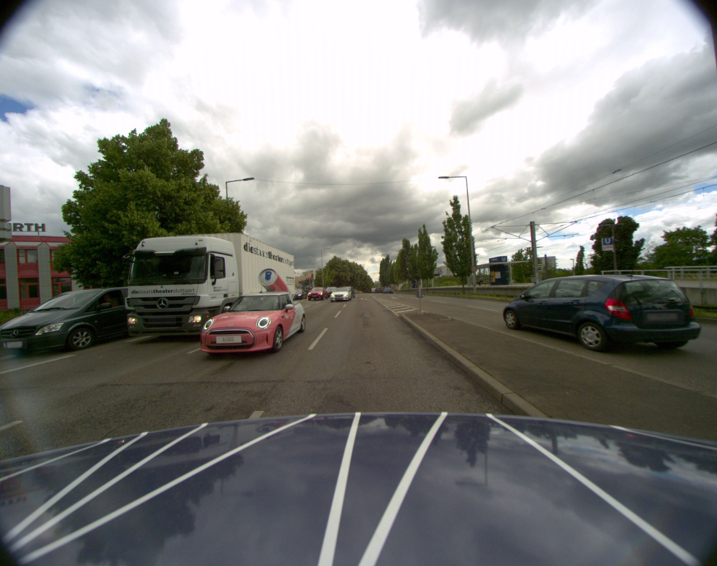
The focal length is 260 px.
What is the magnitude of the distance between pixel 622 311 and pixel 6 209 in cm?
2886

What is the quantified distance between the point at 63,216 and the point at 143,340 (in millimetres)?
14224

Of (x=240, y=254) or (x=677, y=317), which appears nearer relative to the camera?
(x=677, y=317)

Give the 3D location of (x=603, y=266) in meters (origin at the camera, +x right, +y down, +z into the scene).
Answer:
(38.90, -2.58, 40.60)

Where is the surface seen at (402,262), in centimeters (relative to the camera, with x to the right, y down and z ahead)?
(816, -370, 4736)

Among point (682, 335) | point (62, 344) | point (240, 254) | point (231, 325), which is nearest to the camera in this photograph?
point (682, 335)

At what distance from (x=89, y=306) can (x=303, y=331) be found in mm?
6426

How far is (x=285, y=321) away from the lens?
21.8 ft

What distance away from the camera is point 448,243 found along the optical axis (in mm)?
26311

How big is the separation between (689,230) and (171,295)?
8661 centimetres

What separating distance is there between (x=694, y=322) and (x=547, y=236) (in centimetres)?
2675

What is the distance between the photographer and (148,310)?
25.0 feet

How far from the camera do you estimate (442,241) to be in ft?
89.8

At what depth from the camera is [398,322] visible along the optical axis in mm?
10590

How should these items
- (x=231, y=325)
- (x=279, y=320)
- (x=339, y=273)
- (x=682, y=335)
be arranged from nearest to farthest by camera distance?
1. (x=682, y=335)
2. (x=231, y=325)
3. (x=279, y=320)
4. (x=339, y=273)

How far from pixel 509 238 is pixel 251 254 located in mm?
24872

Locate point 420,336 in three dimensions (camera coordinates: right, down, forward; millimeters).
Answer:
(1771, 1528, 7228)

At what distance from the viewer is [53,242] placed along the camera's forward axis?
25.7m

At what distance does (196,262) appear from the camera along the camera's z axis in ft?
31.1

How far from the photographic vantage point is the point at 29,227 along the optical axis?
83.4 ft

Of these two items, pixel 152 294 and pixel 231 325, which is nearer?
pixel 231 325

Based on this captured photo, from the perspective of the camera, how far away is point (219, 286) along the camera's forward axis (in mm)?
8272

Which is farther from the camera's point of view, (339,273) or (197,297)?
(339,273)
